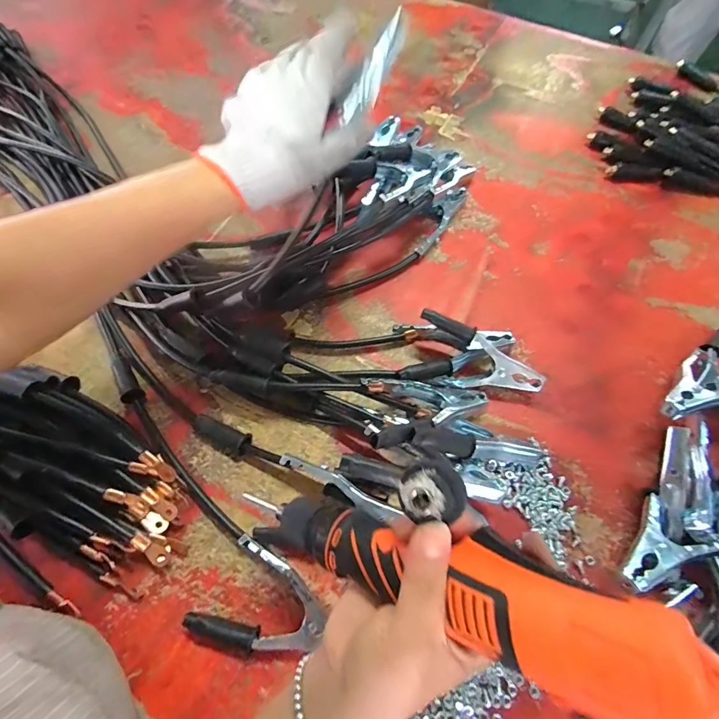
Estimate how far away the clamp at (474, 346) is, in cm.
42.9
